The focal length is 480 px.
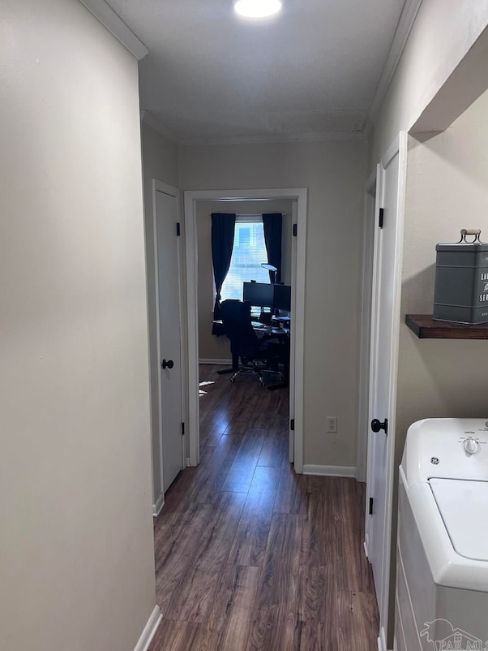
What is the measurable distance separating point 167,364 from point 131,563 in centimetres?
143

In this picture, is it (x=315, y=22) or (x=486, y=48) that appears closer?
(x=486, y=48)

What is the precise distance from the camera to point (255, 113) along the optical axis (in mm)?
2686

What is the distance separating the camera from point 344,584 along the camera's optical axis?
7.82 feet

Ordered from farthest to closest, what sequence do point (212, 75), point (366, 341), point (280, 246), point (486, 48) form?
point (280, 246) → point (366, 341) → point (212, 75) → point (486, 48)

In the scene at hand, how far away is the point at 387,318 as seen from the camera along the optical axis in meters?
2.07

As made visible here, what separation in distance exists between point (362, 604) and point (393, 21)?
2426mm

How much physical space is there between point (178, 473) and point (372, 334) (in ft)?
6.12

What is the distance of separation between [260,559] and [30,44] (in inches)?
97.7

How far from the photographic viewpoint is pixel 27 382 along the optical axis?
3.78ft

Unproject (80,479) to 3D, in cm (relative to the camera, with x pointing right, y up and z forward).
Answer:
(-49, -46, 142)

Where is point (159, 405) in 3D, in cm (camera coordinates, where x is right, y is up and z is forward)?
(-53, -50, 299)

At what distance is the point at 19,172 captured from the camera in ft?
3.63

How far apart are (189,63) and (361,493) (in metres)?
2.79

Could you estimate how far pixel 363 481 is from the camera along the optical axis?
11.2 ft

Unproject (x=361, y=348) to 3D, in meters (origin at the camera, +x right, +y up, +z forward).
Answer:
(0.82, -0.16, 3.29)

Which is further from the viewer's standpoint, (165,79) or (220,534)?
(220,534)

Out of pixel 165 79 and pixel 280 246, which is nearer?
pixel 165 79

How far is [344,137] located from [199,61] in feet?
4.94

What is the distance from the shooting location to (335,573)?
2462 millimetres

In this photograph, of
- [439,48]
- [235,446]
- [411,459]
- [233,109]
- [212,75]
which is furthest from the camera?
[235,446]

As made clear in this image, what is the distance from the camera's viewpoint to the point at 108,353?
1595 mm

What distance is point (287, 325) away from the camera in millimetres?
5901
